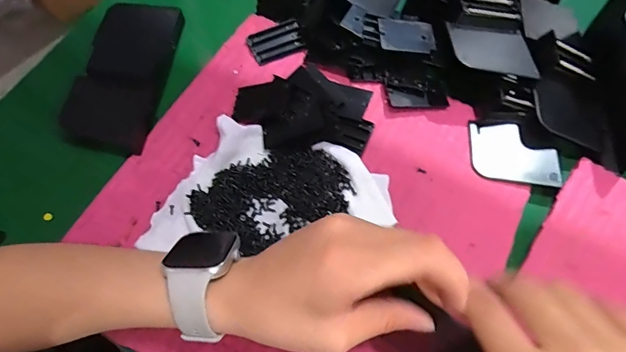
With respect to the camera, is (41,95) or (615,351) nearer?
(615,351)

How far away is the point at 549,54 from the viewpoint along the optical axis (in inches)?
15.04

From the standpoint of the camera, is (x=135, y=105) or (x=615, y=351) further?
(x=135, y=105)

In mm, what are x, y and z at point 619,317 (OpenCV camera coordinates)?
(147, 69, 210)

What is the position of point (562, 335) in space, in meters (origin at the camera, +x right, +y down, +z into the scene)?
(0.112, 0.073, 0.194)

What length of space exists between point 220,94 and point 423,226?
0.702 ft

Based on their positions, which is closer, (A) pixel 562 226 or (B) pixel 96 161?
(A) pixel 562 226

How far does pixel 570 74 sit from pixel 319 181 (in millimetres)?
247

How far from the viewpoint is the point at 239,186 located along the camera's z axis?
0.34 metres

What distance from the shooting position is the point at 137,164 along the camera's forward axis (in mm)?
343

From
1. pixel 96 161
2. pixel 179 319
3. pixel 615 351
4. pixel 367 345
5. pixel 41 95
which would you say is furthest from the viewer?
pixel 96 161

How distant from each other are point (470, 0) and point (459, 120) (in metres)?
0.11

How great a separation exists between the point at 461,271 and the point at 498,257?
0.16 m

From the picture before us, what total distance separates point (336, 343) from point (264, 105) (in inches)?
9.08

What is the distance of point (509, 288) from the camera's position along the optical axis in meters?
0.23

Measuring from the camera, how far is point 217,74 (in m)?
0.39

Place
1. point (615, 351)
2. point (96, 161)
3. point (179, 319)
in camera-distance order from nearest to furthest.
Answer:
point (615, 351)
point (179, 319)
point (96, 161)

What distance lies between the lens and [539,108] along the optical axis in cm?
37.4

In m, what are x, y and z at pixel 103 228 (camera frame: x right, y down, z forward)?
(-0.170, 0.042, 0.316)

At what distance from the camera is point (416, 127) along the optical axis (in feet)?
1.28

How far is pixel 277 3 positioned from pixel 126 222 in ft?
0.92

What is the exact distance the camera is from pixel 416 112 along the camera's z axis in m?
0.40

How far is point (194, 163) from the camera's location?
341mm
